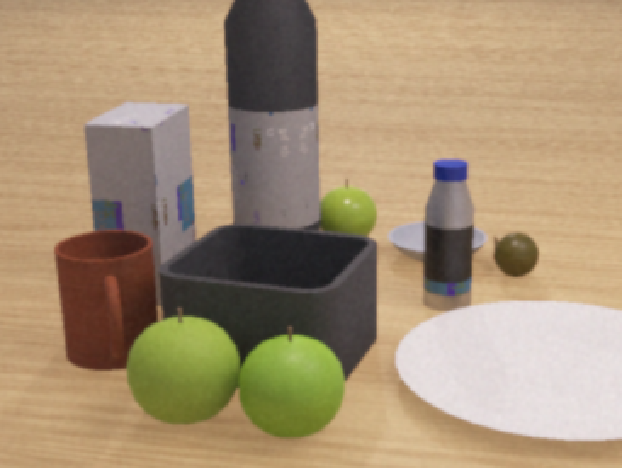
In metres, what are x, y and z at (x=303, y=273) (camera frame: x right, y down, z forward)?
(-0.006, 0.033, 0.899)

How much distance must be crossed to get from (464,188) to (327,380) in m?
0.278

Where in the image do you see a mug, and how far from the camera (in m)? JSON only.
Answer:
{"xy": [106, 295], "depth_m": 0.790}

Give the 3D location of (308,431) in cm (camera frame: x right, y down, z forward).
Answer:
(-0.2, 13.2, 70.5)

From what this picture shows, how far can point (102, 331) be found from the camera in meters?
0.823

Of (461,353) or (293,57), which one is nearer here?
(461,353)

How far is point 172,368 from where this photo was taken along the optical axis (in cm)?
71.0

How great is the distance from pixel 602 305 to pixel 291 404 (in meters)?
0.374

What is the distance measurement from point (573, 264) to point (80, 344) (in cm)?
49.0

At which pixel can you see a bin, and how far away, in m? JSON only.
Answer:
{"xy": [279, 308], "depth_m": 0.767}

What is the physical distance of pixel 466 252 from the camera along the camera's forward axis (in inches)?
36.27

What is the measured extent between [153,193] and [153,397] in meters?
0.257

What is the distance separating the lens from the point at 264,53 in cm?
98.0

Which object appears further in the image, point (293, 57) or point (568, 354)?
point (293, 57)

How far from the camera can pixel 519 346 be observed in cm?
85.2

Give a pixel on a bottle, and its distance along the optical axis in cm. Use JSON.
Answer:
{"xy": [272, 94], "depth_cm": 99.2}

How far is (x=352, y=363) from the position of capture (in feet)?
2.687

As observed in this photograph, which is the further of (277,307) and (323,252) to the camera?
(323,252)

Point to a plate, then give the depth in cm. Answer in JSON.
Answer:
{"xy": [559, 370], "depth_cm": 80.9}

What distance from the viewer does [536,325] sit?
0.880 metres

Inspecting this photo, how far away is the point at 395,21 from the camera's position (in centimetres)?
281.2
